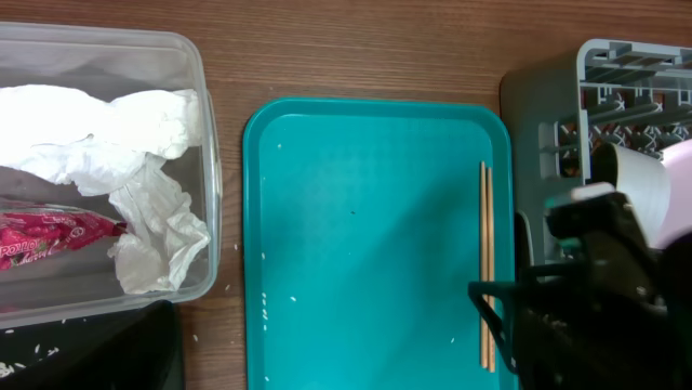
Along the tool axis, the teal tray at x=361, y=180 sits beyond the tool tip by 11 in.
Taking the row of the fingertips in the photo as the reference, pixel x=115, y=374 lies below it.
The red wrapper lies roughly 10 in from the fingertips.
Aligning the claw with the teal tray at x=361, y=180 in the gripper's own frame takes 1 in to the right and 3 in down.
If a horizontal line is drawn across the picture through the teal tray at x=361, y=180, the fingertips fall below it.
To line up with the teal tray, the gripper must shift right.
